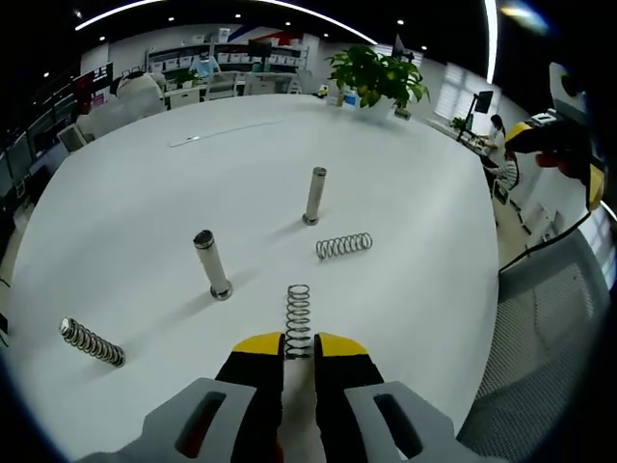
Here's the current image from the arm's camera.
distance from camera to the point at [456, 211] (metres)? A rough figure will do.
0.28 meters

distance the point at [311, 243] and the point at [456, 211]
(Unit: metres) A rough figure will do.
0.28 meters

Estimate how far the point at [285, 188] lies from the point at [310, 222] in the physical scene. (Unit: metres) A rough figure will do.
0.07 meters

